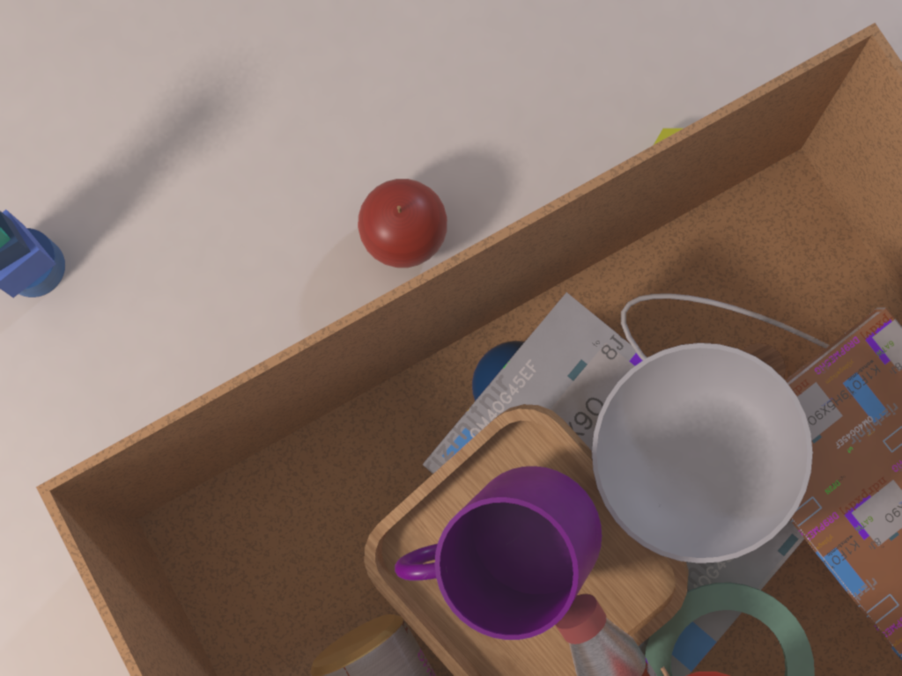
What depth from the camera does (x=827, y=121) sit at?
3.444 feet

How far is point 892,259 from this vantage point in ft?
3.510

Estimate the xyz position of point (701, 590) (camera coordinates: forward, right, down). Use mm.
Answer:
(956, 167, 168)

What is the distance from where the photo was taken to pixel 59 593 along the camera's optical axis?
3.526 feet

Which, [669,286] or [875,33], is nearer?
[875,33]

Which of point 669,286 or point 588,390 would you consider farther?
point 669,286

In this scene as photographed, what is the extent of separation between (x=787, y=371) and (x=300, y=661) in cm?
42.5

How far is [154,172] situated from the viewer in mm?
1140

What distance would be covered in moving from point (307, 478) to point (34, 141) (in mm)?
353

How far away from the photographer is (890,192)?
101.2 cm

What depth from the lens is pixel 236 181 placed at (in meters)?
1.137

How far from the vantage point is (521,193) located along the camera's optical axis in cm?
112.7

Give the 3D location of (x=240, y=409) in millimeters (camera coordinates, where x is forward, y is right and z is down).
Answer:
(937, -137, 47)

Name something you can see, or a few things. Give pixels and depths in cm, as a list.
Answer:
- bowl [702,452]: 93.2 cm

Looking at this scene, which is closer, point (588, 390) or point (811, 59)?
point (811, 59)

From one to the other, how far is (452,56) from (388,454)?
0.325m

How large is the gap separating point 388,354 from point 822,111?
1.185 feet

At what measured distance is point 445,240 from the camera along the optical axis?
112.1 cm
